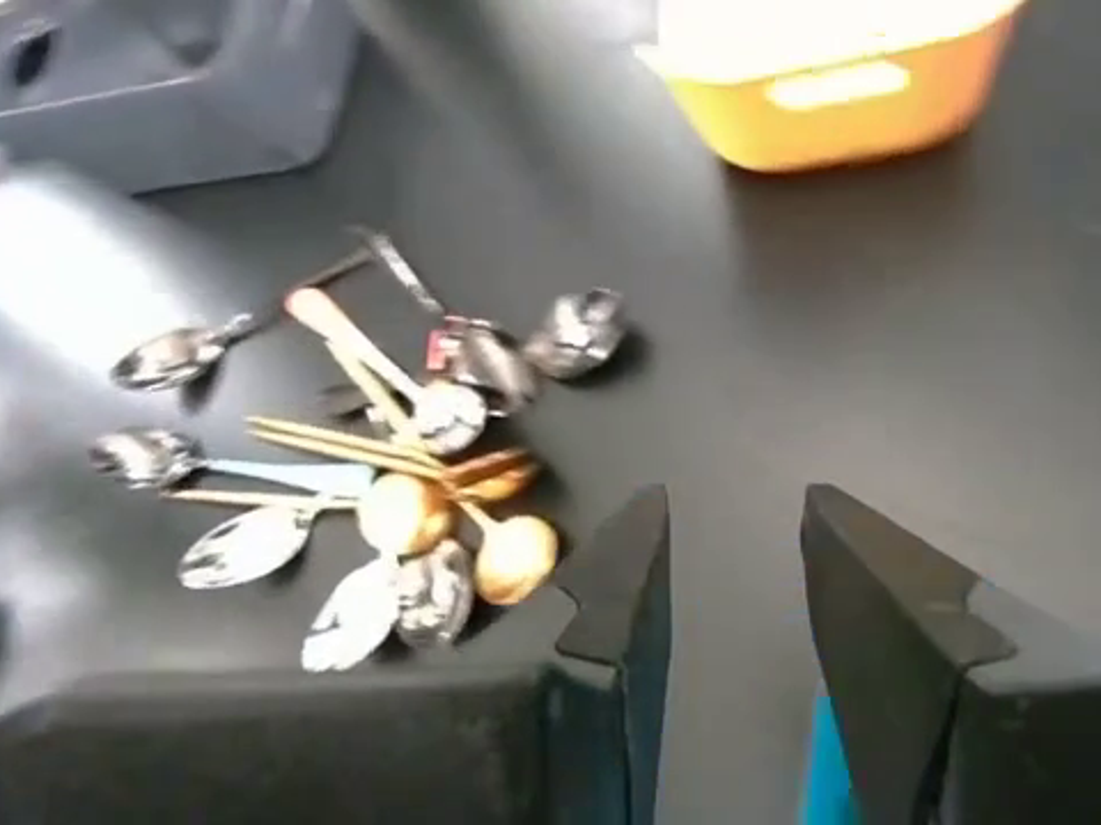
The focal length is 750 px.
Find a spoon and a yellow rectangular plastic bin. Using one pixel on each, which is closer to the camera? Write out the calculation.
Spoon: at (147, 457), depth ≈ 39.4 cm
Yellow rectangular plastic bin: at (881, 92), depth ≈ 30.1 cm
Compare the depths: 30.1 < 39.4
Answer: yellow rectangular plastic bin
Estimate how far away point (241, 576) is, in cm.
35.0
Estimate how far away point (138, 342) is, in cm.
46.1
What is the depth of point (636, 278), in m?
0.372
